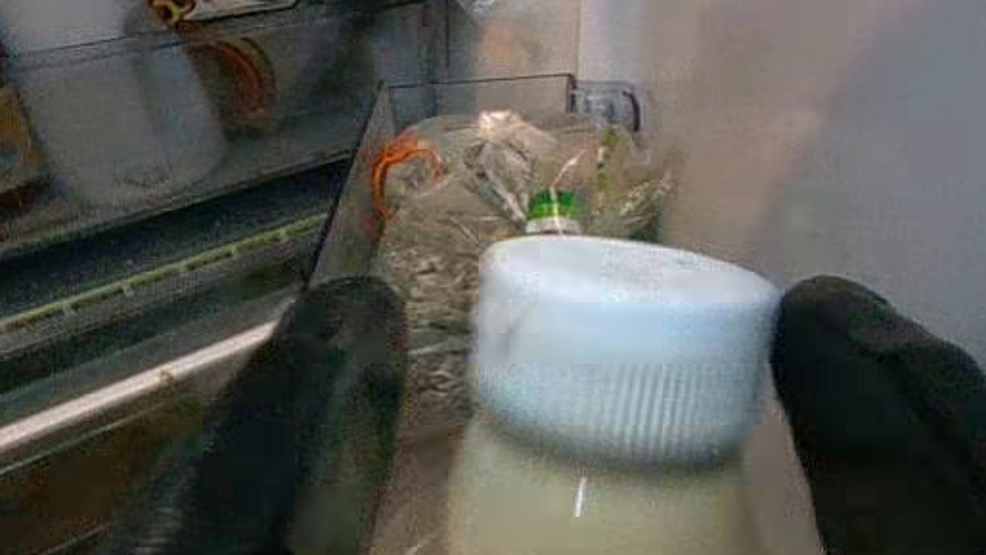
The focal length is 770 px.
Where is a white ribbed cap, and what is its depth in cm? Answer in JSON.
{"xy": [615, 368], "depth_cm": 8.2}
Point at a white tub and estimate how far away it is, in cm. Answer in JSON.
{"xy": [90, 69], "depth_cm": 40.5}
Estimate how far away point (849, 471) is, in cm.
8.2
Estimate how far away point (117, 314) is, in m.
0.409
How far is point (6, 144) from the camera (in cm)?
39.4
